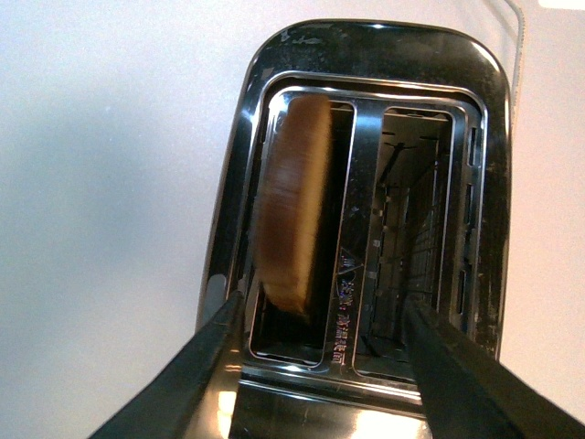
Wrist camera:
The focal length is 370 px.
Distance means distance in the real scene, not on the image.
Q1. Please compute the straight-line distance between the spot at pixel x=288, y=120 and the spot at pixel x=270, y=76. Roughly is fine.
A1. 6 centimeters

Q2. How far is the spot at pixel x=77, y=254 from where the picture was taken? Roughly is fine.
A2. 40 centimeters

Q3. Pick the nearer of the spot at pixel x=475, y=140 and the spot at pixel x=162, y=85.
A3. The spot at pixel x=475, y=140

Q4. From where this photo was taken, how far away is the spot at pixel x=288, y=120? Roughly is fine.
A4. 17 centimeters

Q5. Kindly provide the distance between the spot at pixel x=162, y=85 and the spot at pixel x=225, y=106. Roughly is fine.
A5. 8 centimeters

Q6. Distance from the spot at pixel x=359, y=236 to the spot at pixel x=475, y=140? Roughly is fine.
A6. 8 centimeters

